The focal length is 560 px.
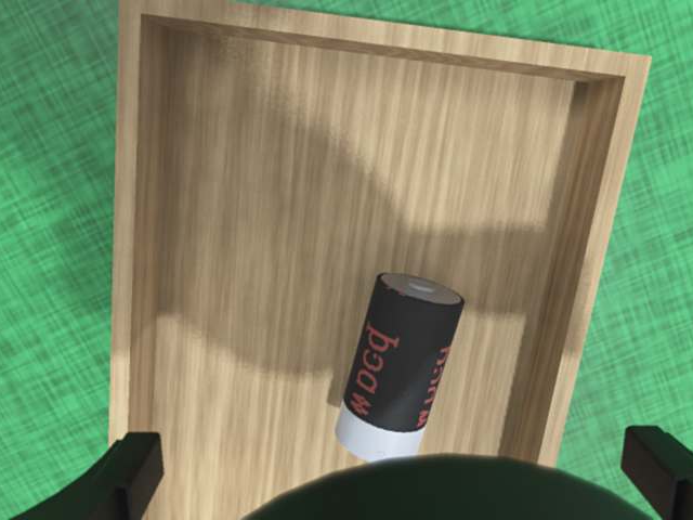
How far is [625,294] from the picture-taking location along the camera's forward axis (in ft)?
0.573

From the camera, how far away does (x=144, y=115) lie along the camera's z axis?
144 millimetres

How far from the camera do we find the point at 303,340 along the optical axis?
176 mm

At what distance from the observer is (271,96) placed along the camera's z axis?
0.159 metres

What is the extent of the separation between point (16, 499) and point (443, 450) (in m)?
0.149

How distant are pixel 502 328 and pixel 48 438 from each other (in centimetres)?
15.6

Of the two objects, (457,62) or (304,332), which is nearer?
(457,62)

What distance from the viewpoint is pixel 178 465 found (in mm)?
187

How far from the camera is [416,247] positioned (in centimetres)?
16.9

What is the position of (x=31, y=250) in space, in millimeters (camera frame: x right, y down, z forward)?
(-98, -3, 173)

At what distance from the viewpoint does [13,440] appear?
0.189 m

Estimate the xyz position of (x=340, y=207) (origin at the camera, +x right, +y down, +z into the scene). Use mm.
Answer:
(-2, -16, 166)

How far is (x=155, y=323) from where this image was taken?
17.4cm

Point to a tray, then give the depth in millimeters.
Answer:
(334, 198), 165 millimeters

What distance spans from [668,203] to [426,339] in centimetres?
8.8

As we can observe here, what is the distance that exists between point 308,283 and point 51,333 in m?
0.085

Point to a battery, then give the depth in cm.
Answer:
(397,366), 15.0 cm
